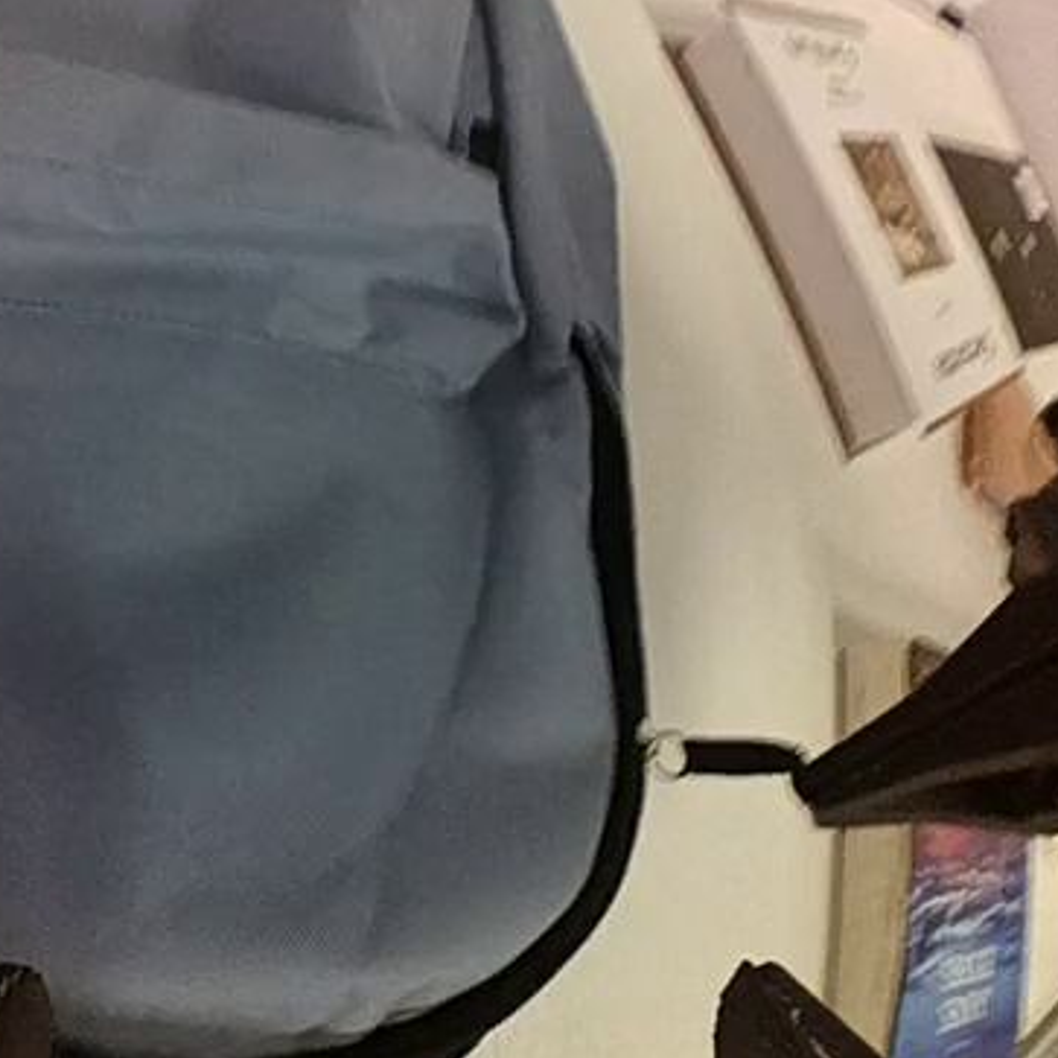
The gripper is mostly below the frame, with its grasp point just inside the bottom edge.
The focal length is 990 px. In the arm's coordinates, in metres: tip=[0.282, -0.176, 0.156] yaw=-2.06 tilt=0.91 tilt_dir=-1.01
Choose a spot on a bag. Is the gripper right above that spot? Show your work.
Bag: pixel (62, 488)
Where the gripper would land: (116, 916)
Gap right in the image ≈ -0.014 m
Gap up in the image ≈ 0.089 m
Image right, in the arm's axes = (cos(yaw), sin(yaw)) = (cos(-2.06), sin(-2.06)) = (-0.470, -0.883)
Image up, in the arm's axes = (-sin(yaw), cos(yaw)) = (0.883, -0.470)
Move = gap right × image right + gap up × image up = -0.014 × (-0.470, -0.883) + 0.089 × (0.883, -0.470) = (0.085, -0.029) m
Target = tip + move = (0.282, -0.176) + (0.085, -0.029) = (0.367, -0.205) m
Distance to move = √(0.085² + (-0.029)²) = 0.090 m
Lined up (within 0.02 m)? 0.090 ≥ 0.02, so no
